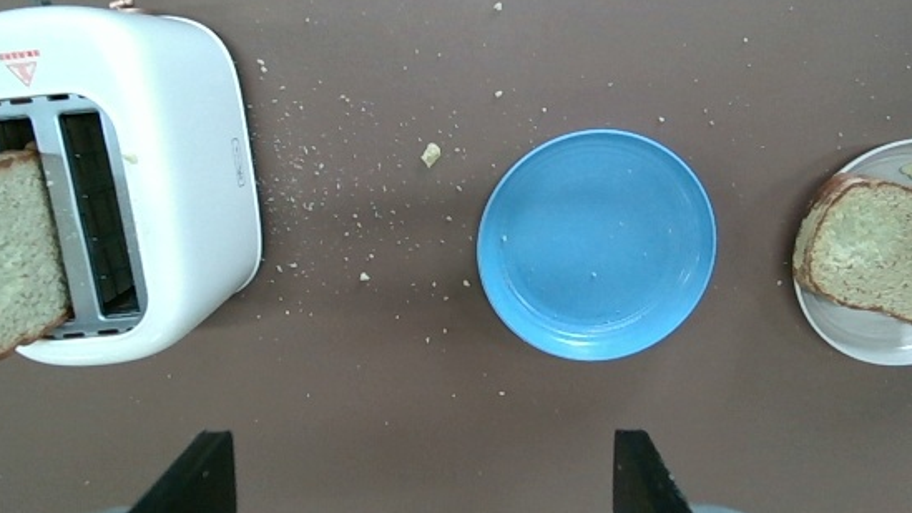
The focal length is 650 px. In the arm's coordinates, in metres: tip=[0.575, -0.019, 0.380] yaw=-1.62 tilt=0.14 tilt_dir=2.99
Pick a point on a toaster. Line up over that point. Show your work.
Toaster: at (127, 102)
Spot straight below the gripper: (460, 173)
Offset right in the image ≈ -0.188 m
Offset up in the image ≈ 0.076 m
Image right, in the arm's axes = (cos(yaw), sin(yaw)) = (cos(-1.62), sin(-1.62)) = (-0.049, -0.999)
Image up, in the arm's axes = (-sin(yaw), cos(yaw)) = (0.999, -0.049)
Move = offset right × image right + offset up × image up = -0.188 × (-0.049, -0.999) + 0.076 × (0.999, -0.049) = (0.085, 0.184) m
Goal = tip + move = (0.575, -0.019) + (0.085, 0.184) = (0.660, 0.165) m
Distance to move = √(0.085² + 0.184²) = 0.203 m
Lined up to begin with (within 0.02 m)? 0.203 ≥ 0.02, so no
